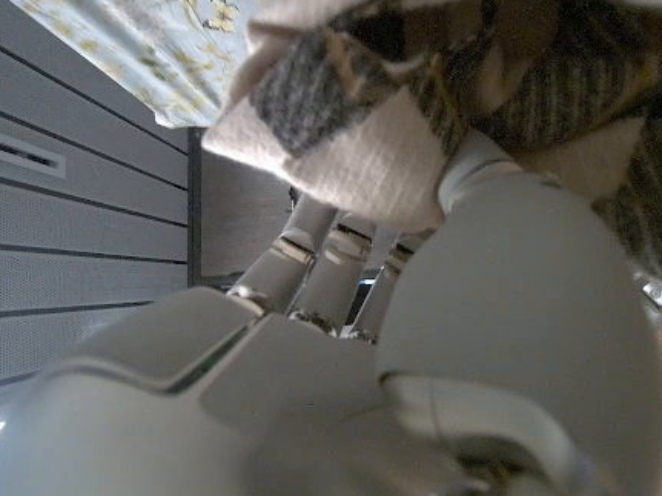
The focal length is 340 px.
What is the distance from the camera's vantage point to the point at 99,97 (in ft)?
5.187

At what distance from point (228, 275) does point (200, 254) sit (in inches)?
7.99

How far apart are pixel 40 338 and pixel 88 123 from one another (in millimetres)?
750

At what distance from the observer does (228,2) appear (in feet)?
1.901

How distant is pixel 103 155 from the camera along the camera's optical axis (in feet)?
5.158

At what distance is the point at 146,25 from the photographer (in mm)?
643

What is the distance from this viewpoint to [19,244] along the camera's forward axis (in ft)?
4.170

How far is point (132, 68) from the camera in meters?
0.757

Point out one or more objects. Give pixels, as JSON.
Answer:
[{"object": "scarf", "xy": [358, 154]}]

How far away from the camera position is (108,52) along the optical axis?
716mm

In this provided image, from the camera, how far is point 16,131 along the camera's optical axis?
129.3cm

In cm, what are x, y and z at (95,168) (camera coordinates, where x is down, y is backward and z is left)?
(-28.3, -153.4, 88.8)

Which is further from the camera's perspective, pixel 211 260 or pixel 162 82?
pixel 211 260

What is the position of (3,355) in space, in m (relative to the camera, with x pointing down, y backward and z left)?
(0.298, -1.202, 0.943)

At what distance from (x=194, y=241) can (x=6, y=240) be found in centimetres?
76.2

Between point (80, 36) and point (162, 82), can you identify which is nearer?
point (80, 36)

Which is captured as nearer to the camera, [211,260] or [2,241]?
[2,241]

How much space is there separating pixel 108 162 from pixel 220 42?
1148mm
